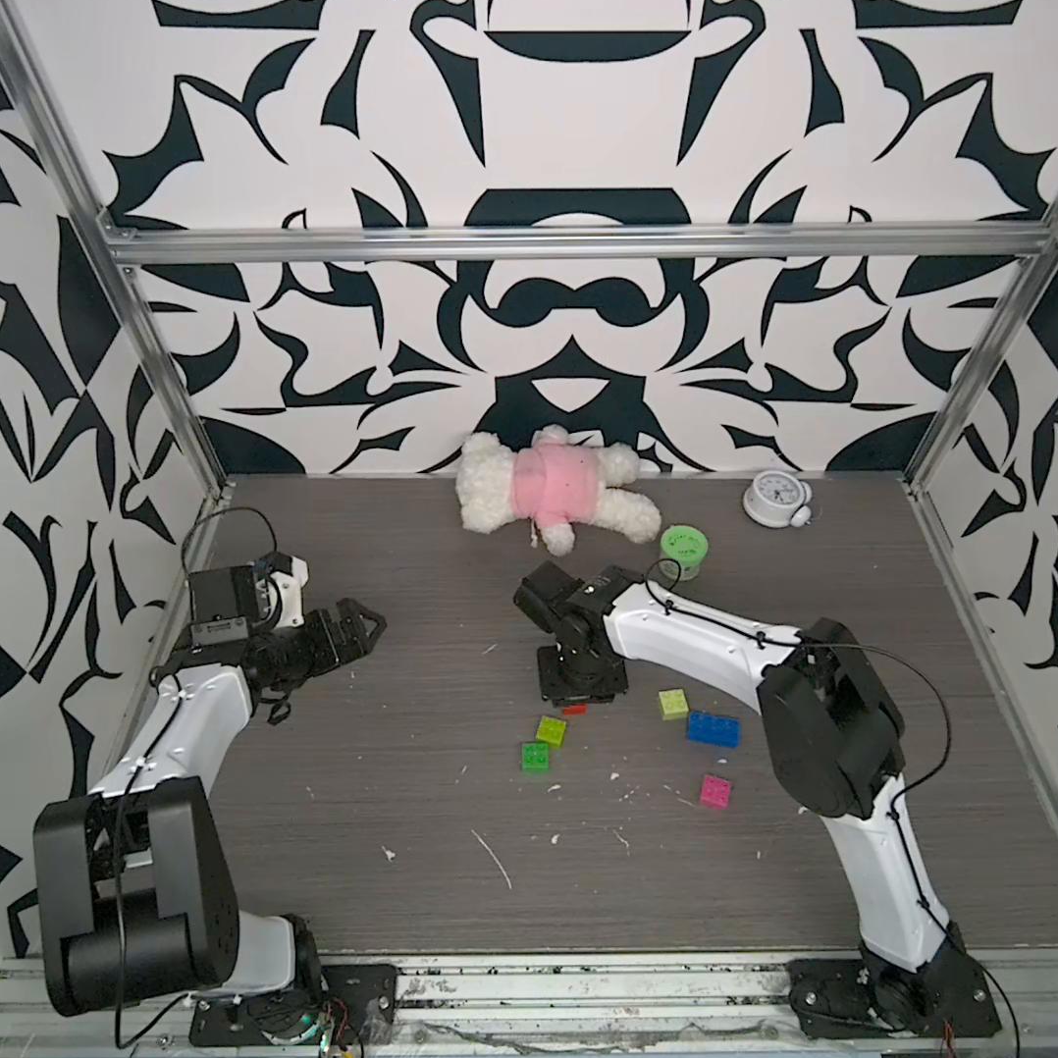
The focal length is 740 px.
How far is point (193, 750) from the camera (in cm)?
51.9
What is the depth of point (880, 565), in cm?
112.5
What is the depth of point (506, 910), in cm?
81.7
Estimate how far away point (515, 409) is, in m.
1.169
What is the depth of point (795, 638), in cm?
58.3
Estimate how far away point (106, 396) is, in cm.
96.1
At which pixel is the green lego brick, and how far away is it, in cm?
(536, 754), 90.9 cm
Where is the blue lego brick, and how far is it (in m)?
(727, 736), 0.928 m
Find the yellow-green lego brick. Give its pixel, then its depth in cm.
(673, 703), 95.6 cm
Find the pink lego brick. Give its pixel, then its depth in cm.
(717, 791), 88.0 cm
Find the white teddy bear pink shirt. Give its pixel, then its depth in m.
(555, 483), 1.099 m
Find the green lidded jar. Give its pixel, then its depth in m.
(685, 549), 1.077 m
